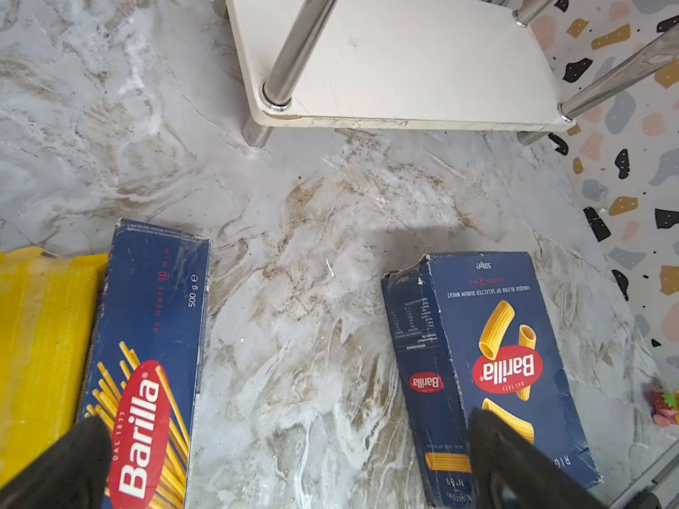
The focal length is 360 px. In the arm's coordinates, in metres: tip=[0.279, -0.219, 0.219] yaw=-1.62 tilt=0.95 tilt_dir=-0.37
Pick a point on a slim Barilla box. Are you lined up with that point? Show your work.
Slim Barilla box: at (150, 338)
Where the gripper would land if it went straight down: (188, 413)
Offset right in the picture: about -0.030 m
Offset up in the picture: about 0.043 m
Picture right, in the arm's axes = (cos(yaw), sin(yaw)) = (cos(-1.62), sin(-1.62)) = (-0.049, -0.999)
Picture up, in the arm's axes = (-sin(yaw), cos(yaw)) = (0.999, -0.049)
Move = offset right * picture right + offset up * picture up = -0.030 * (-0.049, -0.999) + 0.043 * (0.999, -0.049) = (0.044, 0.028) m
Target = tip + move = (0.279, -0.219) + (0.044, 0.028) = (0.323, -0.191) m
Distance to move = sqrt(0.044^2 + 0.028^2) = 0.052 m
Lined up (within 0.02 m)? 0.052 >= 0.02, so no
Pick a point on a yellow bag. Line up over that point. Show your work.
Yellow bag: at (6, 356)
Where the gripper would land if it went straight down: (188, 413)
Offset right in the picture: about -0.111 m
Offset up in the picture: about 0.031 m
Picture right, in the arm's axes = (cos(yaw), sin(yaw)) = (cos(-1.62), sin(-1.62)) = (-0.049, -0.999)
Picture up, in the arm's axes = (-sin(yaw), cos(yaw)) = (0.999, -0.049)
Move = offset right * picture right + offset up * picture up = -0.111 * (-0.049, -0.999) + 0.031 * (0.999, -0.049) = (0.036, 0.109) m
Target = tip + move = (0.279, -0.219) + (0.036, 0.109) = (0.315, -0.110) m
Distance to move = sqrt(0.036^2 + 0.109^2) = 0.115 m
Lined up before moving (within 0.02 m)? 0.115 >= 0.02, so no
